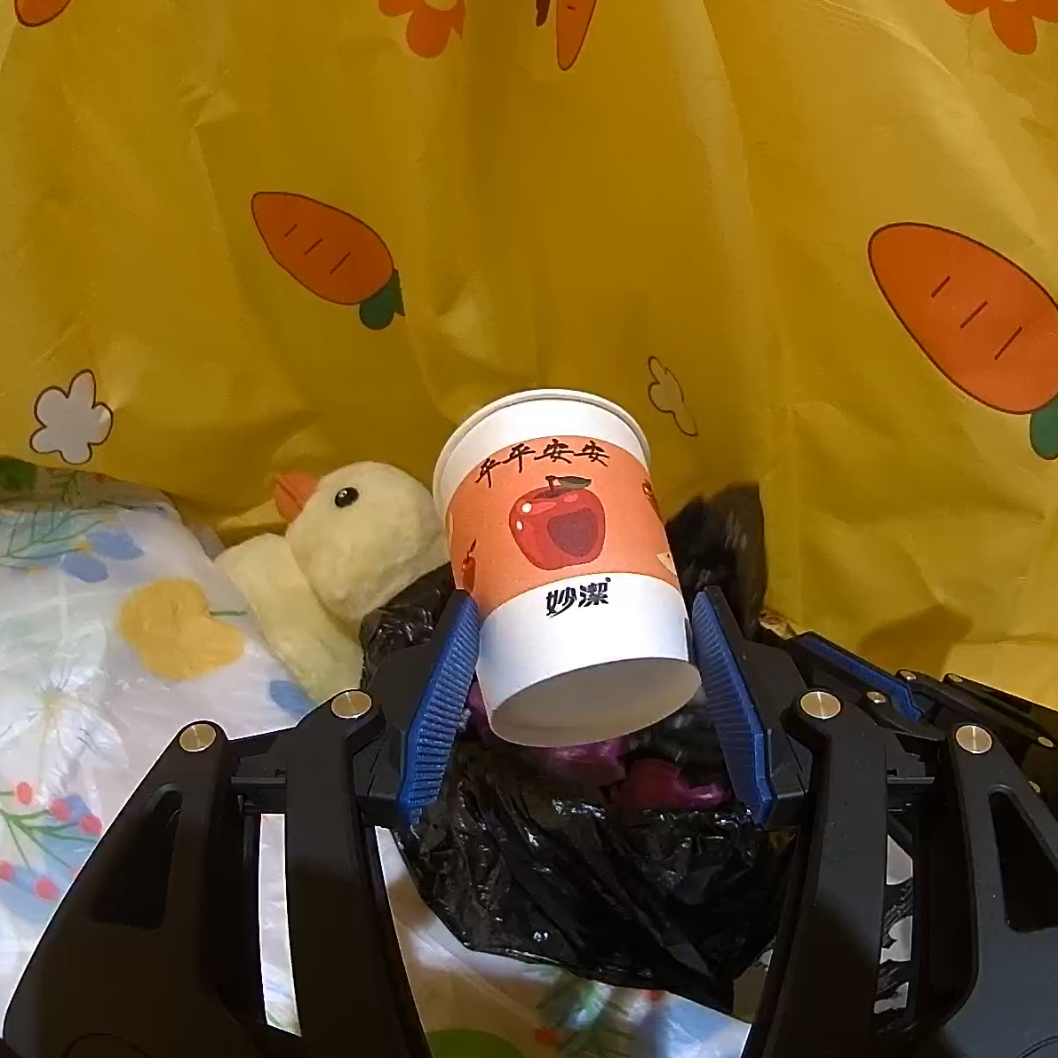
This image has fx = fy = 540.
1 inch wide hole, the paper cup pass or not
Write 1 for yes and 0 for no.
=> 0
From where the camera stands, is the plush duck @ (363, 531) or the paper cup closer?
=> the paper cup
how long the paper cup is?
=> about 3.8 inches
